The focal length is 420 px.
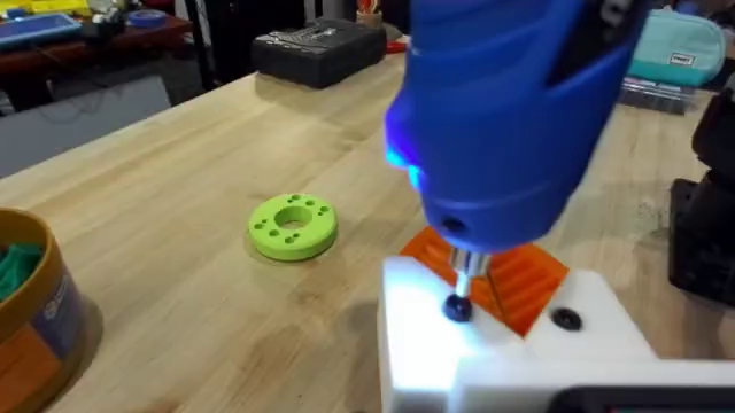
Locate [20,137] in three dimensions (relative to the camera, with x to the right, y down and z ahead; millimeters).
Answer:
(-1031, -221, 1252)

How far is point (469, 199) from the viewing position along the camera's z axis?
0.372ft

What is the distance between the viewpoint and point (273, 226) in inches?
16.19

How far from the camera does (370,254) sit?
1.354ft

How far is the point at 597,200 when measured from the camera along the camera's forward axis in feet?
1.617

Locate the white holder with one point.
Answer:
[425,333]

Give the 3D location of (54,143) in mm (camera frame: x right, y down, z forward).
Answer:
(-981, -212, 1324)

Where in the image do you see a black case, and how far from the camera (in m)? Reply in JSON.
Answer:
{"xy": [316, 48], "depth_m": 0.726}

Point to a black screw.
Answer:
(457, 308)

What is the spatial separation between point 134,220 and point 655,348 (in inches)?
19.73

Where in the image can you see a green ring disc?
(293, 224)

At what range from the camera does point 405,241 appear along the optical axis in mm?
427

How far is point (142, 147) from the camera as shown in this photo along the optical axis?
566 millimetres

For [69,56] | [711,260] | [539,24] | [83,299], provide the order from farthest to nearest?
1. [69,56]
2. [711,260]
3. [83,299]
4. [539,24]

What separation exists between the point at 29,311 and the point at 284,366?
0.164 metres

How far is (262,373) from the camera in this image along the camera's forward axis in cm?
30.9

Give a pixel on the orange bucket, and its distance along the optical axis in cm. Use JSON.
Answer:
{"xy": [29, 321], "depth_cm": 25.0}

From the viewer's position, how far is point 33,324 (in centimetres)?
25.4

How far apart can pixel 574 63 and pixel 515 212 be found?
4.0 centimetres

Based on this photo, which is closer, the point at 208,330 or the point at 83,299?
the point at 208,330

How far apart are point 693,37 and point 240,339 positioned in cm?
79.7

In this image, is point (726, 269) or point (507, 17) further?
point (726, 269)
